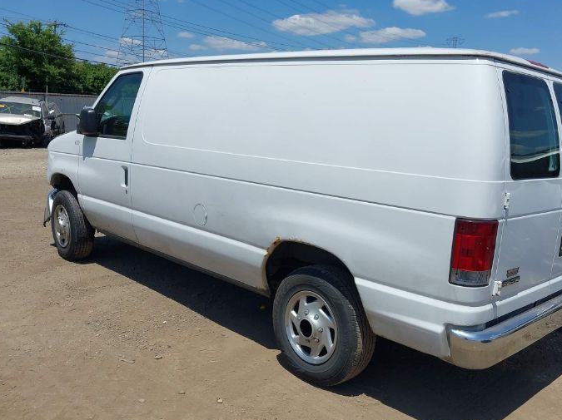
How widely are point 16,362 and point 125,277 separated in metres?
2.01

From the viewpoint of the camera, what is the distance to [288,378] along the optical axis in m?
4.03

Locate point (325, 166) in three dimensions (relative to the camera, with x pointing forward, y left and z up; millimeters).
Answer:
(3579, -290, 278)

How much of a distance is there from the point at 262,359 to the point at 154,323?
117 cm

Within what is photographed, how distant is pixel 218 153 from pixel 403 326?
6.47 feet

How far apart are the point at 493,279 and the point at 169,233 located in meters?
2.86

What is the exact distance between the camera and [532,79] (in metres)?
3.44

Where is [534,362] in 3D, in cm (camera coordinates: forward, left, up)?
(439, -203, -122)

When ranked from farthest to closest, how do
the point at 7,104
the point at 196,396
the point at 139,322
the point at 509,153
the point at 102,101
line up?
1. the point at 7,104
2. the point at 102,101
3. the point at 139,322
4. the point at 196,396
5. the point at 509,153

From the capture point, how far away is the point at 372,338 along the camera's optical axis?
3.65m

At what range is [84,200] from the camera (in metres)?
6.14

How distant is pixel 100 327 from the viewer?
4.83 metres

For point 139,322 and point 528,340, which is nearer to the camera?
point 528,340

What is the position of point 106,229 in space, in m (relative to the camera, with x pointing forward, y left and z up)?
(5.95, 1.82, -0.21)

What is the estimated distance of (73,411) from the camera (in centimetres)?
357

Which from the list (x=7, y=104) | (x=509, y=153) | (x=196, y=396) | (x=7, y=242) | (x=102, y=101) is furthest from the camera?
(x=7, y=104)

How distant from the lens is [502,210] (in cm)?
302

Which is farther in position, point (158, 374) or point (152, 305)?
point (152, 305)

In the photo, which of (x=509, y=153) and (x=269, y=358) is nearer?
(x=509, y=153)

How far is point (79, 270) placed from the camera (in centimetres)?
631

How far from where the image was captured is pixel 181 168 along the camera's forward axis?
4696mm

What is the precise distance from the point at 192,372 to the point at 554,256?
104 inches

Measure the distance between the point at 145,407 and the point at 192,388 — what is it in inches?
14.1
